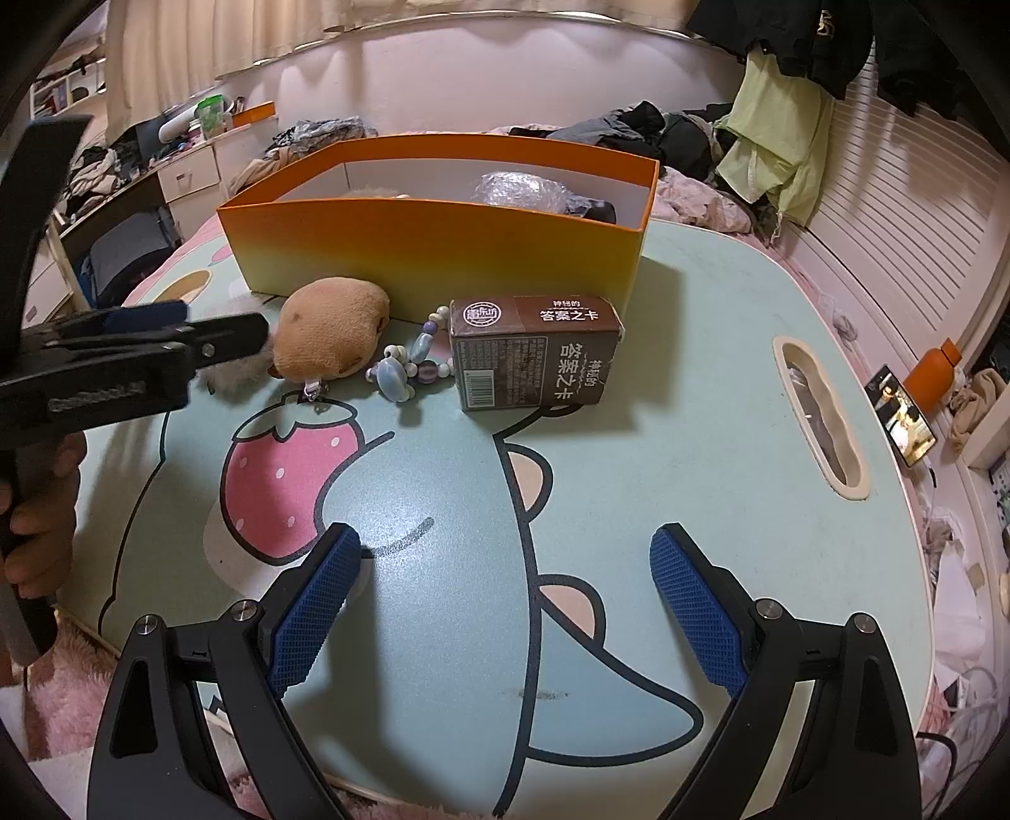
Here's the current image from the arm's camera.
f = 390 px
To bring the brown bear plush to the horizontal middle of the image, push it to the right.
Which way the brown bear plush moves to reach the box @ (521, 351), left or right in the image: right.
